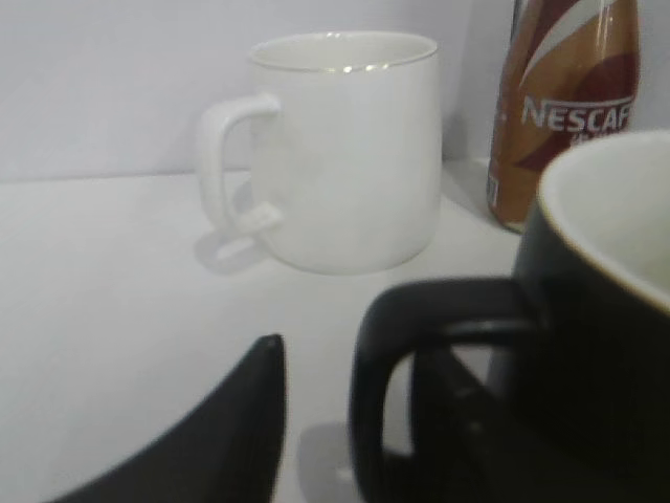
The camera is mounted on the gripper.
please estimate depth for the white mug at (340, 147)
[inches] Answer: 7.9 in
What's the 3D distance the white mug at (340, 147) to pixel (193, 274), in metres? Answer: 0.089 m
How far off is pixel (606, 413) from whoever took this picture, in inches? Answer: 2.8 in
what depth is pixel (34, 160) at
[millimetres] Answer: 326 mm
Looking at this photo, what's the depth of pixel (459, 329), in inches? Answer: 3.4 in
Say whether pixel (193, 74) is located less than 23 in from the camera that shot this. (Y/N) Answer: Y
